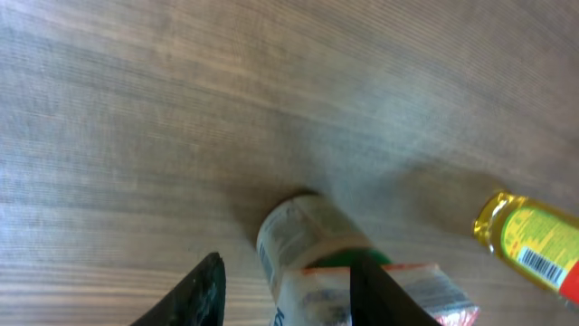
Question: Is the camera closer to the cup @ [303, 249] than to pixel [563, 153]? True or false?
Answer: true

Question: distance camera pixel [545, 71]
Reply in plain English.
Answer: The camera sees pixel [545, 71] at a depth of 23.6 cm.

Question: Estimate the camera's range to pixel [78, 167]. Reply in plain English.
Answer: Looking through the camera, pixel [78, 167] is about 14.8 cm away.

